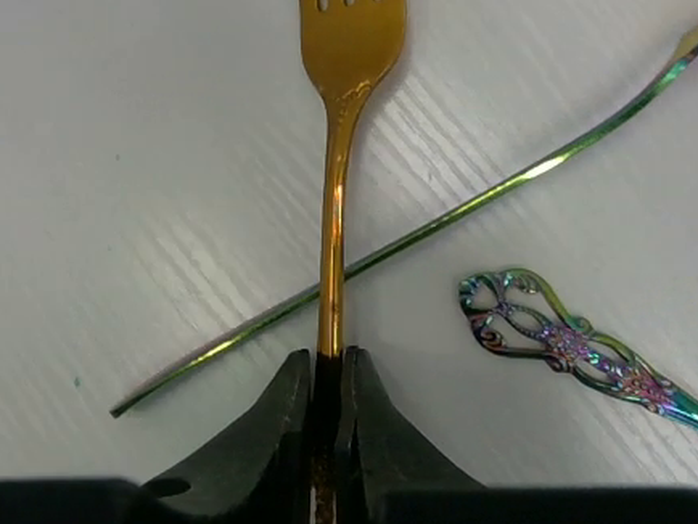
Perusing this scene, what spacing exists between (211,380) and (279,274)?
1.23 inches

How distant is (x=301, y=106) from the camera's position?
0.151 m

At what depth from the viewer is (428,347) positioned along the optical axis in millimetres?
147

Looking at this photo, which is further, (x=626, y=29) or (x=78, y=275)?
(x=78, y=275)

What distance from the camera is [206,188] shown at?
155 millimetres

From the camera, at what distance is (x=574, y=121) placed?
0.142m

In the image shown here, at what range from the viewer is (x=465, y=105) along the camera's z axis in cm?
14.5

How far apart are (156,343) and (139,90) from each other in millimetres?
62

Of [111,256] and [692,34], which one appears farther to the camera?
[111,256]

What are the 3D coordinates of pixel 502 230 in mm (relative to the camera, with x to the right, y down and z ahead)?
(35, -7, 144)

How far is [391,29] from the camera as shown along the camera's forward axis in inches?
5.58

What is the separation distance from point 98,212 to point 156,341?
0.116 feet

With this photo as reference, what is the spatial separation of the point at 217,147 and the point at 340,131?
3.1 centimetres

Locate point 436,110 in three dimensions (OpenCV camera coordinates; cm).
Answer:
(2.0, -3.5, 14.6)

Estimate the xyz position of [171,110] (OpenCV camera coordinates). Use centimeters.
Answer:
(-4.3, -3.7, 15.6)

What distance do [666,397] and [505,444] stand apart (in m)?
0.037

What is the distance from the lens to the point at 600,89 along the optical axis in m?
0.141

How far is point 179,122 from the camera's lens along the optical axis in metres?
0.156

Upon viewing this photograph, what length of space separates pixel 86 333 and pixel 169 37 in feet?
0.250

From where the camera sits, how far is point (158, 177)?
15.7cm
